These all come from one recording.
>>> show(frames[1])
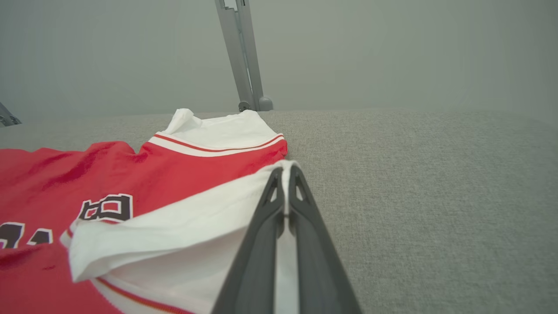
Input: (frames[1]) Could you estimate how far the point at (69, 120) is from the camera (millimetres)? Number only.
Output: 384
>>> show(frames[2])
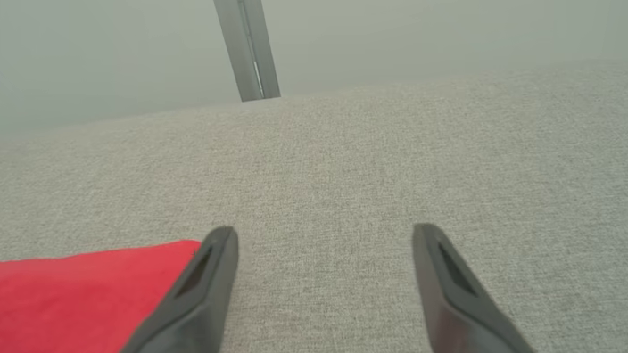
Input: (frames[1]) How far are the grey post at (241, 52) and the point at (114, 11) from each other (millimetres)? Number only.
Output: 332
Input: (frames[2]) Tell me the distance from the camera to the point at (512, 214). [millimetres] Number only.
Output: 251
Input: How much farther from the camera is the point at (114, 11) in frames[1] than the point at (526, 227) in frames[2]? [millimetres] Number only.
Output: 275
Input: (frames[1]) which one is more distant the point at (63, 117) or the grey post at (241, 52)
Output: point at (63, 117)
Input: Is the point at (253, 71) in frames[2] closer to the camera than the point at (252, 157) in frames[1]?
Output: no
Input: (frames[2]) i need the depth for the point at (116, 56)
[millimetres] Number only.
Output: 774
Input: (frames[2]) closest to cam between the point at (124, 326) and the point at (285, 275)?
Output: point at (124, 326)
